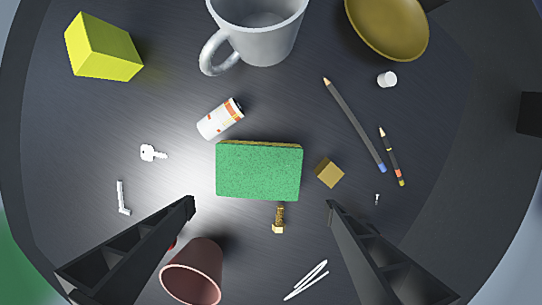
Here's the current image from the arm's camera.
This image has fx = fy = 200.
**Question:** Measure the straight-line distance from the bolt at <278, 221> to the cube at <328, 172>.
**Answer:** 88 millimetres or so.

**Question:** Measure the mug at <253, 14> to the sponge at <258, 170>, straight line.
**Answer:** About 184 millimetres.

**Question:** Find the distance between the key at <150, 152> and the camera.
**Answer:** Around 241 millimetres.

